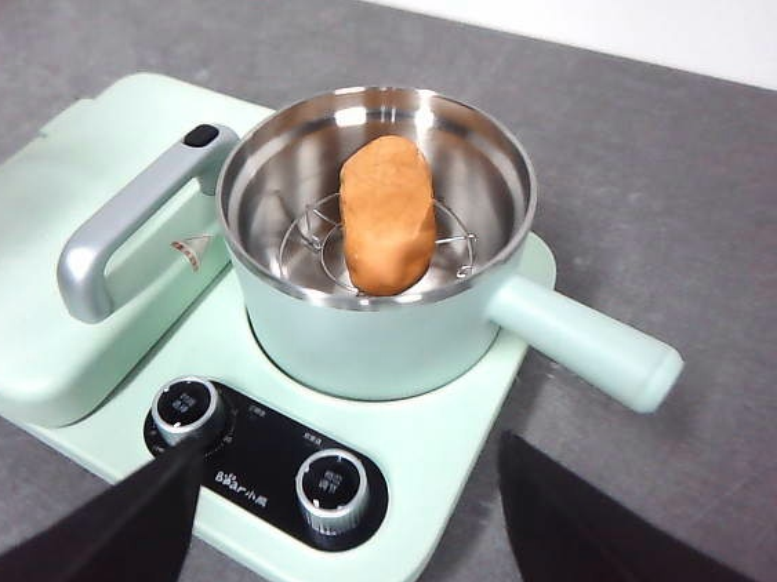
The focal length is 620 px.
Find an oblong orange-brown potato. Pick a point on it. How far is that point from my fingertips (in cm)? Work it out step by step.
Where the fingertips would meet: pixel (351, 454), depth ≈ 12.3 cm
Oblong orange-brown potato: pixel (387, 214), depth ≈ 29.8 cm
Ahead = object depth − fingertip depth = 29.8 − 12.3 = 17.5 cm
Right of the fingertips ≈ 1.9 cm
Down from the fingertips ≈ -7.3 cm
Total distance = √(ahead² + right² + down²) = √(17.5² + 1.9² + (-7.3)²) = 19.1 cm
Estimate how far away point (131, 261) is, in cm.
34.5
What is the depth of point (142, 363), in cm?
35.1
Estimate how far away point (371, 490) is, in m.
0.298
